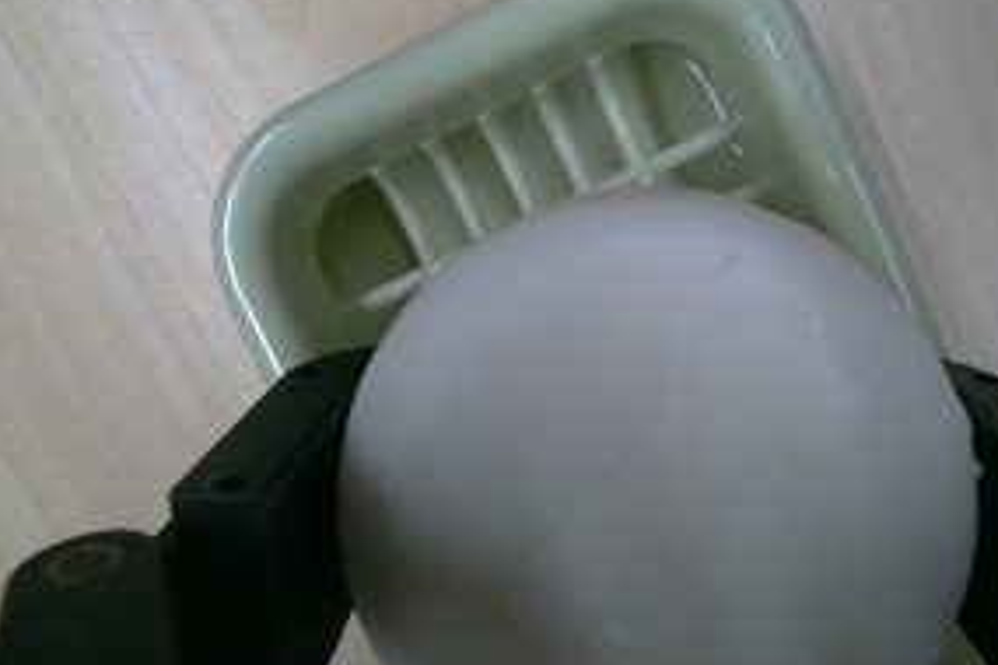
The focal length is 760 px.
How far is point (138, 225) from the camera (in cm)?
13.4
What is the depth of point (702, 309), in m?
0.068
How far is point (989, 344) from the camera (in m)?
0.129
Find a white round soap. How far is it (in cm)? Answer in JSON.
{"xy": [660, 505], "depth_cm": 6.7}
